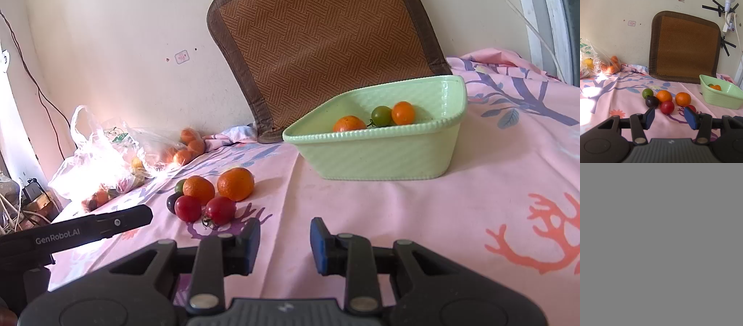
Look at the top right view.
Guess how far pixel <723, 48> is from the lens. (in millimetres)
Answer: I'd say 539 millimetres.
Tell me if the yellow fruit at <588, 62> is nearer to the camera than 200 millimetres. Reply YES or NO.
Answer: NO.
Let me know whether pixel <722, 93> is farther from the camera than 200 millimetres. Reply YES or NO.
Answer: YES.
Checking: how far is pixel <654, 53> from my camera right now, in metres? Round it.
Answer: Maybe 0.47 metres.
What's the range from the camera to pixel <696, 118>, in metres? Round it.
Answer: The camera is 0.10 metres from pixel <696, 118>.
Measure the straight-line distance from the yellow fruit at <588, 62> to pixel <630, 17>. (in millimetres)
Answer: 253 millimetres or so.
